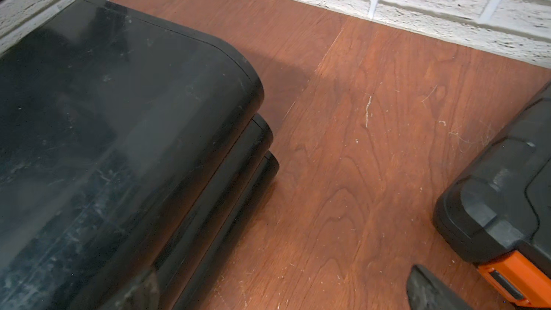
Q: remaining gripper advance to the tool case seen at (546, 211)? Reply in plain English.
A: Still 91 millimeters.
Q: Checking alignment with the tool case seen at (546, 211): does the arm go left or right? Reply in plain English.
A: Right, no doubt.
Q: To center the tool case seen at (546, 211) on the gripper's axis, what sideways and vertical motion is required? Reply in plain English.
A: Move the gripper 204 millimeters right and 47 millimeters down.
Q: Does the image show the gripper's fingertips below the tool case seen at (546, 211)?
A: Yes.
